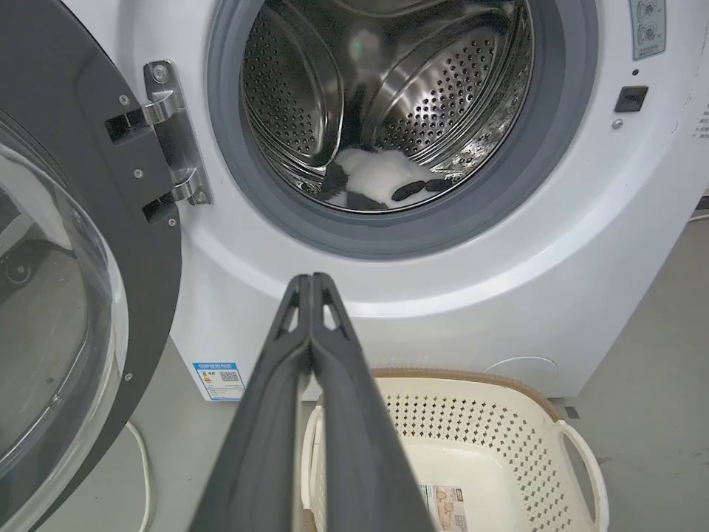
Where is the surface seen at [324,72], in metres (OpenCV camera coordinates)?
(-0.057, -0.359, 0.685)

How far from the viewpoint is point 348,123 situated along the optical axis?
2.359 feet

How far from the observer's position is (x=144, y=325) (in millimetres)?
341

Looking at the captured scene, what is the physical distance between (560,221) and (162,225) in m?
0.427

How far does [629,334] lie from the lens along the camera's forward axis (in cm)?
75.0

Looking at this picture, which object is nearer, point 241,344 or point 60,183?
point 60,183

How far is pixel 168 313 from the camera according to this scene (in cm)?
36.6

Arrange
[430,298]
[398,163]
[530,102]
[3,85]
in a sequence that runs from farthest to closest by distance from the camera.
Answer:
[398,163] → [430,298] → [530,102] → [3,85]

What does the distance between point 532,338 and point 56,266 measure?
55.4cm

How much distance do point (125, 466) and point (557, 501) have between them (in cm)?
63.1

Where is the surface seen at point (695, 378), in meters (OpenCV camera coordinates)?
(0.602, 0.200, 0.678)

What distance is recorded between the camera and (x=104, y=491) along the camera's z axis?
515 millimetres

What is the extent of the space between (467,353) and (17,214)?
52.4cm

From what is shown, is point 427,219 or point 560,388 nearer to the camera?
point 427,219

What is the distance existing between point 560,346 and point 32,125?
63.1 centimetres

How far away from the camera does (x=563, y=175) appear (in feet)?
1.321

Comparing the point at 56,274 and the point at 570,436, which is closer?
the point at 56,274

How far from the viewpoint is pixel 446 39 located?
652 millimetres

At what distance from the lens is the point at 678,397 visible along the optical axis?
65.3 cm

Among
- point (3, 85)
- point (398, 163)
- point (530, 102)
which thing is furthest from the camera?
point (398, 163)

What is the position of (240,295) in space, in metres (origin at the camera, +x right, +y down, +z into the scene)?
(-0.152, 0.039, 0.469)

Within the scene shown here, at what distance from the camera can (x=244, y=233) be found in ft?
1.430

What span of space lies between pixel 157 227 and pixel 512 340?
46.9cm
